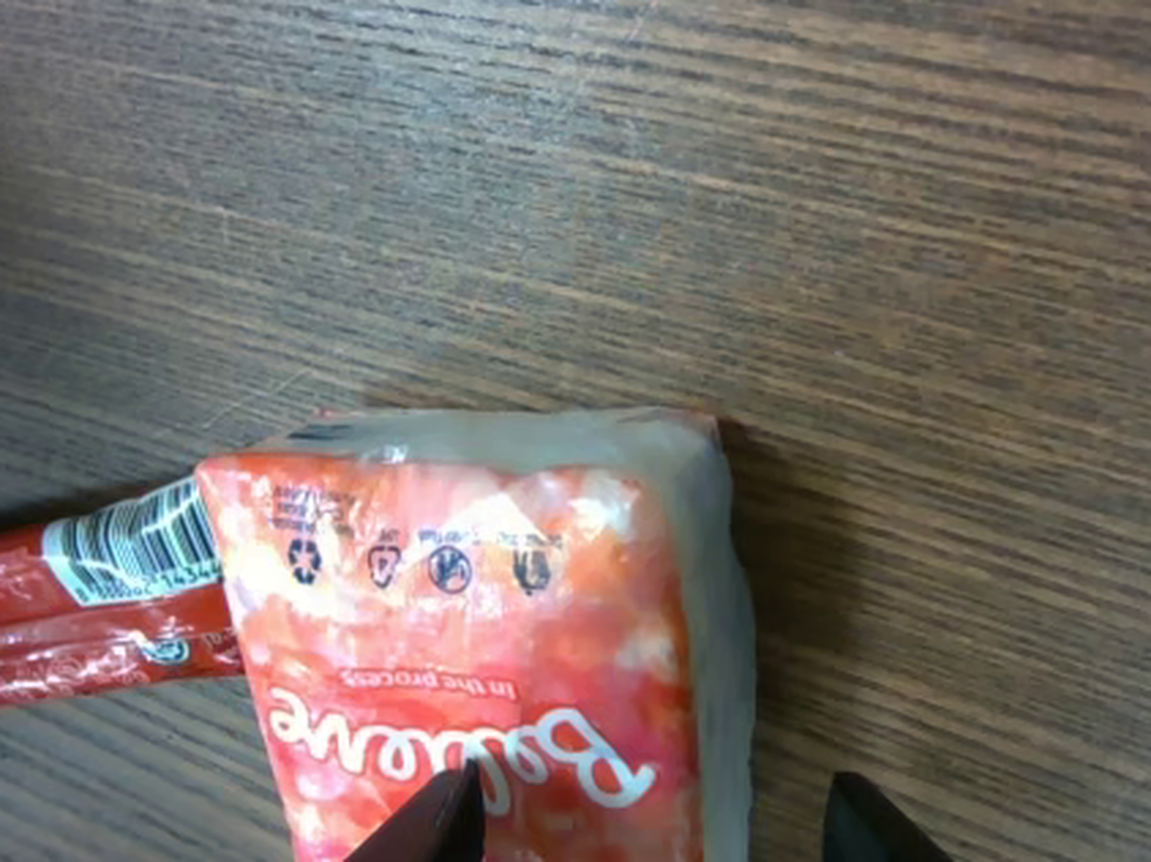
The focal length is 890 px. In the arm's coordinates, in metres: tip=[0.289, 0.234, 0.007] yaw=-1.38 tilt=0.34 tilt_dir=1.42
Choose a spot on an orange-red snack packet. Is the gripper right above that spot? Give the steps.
Orange-red snack packet: pixel (486, 585)
Going straight down, the gripper lands at: (649, 813)
Offset right in the picture ~ -0.013 m
Offset up in the picture ~ 0.029 m
Picture right, in the arm's axes = (cos(yaw), sin(yaw)) = (cos(-1.38), sin(-1.38)) = (0.190, -0.982)
Picture up, in the arm's axes = (-sin(yaw), cos(yaw)) = (0.982, 0.190)
Move = offset right * picture right + offset up * picture up = -0.013 * (0.190, -0.982) + 0.029 * (0.982, 0.190) = (0.026, 0.018) m
Target = tip + move = (0.289, 0.234) + (0.026, 0.018) = (0.315, 0.252) m
Distance to move = sqrt(0.026**2 + 0.018**2) = 0.032 m
Lined up (within 0.02 m)? 0.032 >= 0.02, so no
